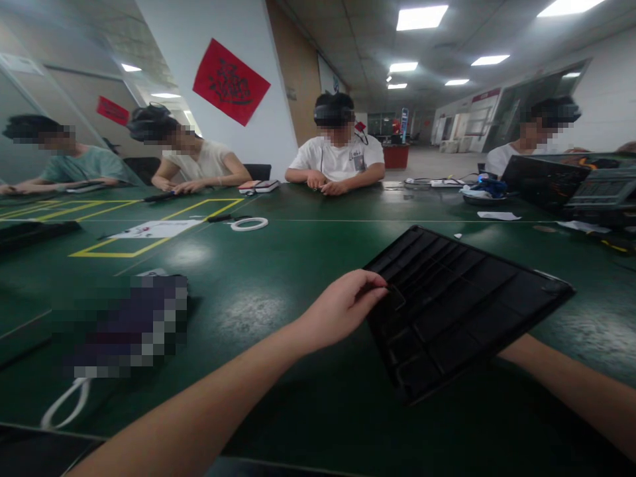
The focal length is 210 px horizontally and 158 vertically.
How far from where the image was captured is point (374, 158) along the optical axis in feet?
3.669

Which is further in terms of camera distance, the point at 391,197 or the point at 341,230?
the point at 391,197

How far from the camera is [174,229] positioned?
76.4 centimetres

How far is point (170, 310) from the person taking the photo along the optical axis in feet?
1.328

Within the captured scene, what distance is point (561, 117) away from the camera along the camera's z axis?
83.0 cm

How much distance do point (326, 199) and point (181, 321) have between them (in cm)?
76.4

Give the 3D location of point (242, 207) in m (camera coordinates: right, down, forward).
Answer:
(-0.296, -0.164, 0.895)

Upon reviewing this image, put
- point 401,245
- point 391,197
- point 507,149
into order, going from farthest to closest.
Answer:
point 507,149 → point 391,197 → point 401,245

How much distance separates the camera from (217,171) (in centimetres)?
140.6

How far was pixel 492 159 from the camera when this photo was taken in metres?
1.162

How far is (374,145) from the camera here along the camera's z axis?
1131 millimetres

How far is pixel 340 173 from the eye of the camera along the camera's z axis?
1221 mm

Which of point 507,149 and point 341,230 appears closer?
point 341,230

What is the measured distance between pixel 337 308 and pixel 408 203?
30.17 inches

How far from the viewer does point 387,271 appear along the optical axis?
11.45 inches

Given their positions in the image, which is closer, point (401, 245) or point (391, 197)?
point (401, 245)

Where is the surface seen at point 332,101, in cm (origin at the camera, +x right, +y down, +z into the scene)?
(7.1, -83.7, 94.3)

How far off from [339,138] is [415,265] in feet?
3.714

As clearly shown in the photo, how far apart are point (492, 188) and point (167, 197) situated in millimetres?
1518

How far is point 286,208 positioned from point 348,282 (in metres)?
0.723

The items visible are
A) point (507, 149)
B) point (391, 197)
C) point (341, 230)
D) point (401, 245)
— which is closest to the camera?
point (401, 245)

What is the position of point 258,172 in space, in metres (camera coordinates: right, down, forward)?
(-0.410, -0.630, 1.567)

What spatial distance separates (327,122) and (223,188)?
0.811 m
